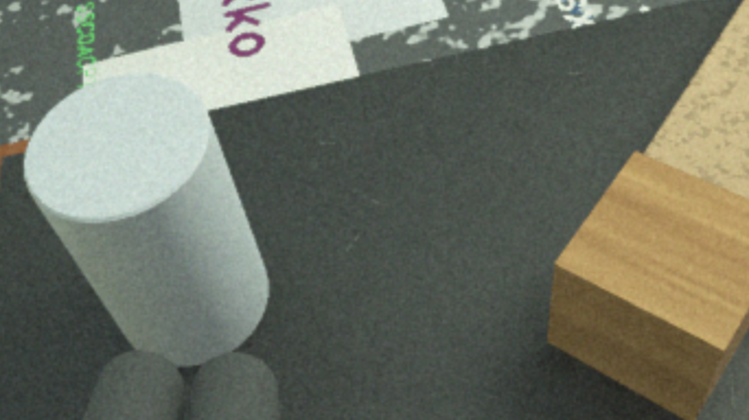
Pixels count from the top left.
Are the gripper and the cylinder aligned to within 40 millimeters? Yes
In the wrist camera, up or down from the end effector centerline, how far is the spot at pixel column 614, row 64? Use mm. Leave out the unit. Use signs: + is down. -23
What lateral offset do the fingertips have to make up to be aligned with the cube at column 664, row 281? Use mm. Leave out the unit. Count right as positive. 114
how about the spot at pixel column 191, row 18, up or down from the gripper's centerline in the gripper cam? up
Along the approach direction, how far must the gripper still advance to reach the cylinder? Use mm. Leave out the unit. 100
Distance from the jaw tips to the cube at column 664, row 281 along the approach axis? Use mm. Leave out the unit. 97
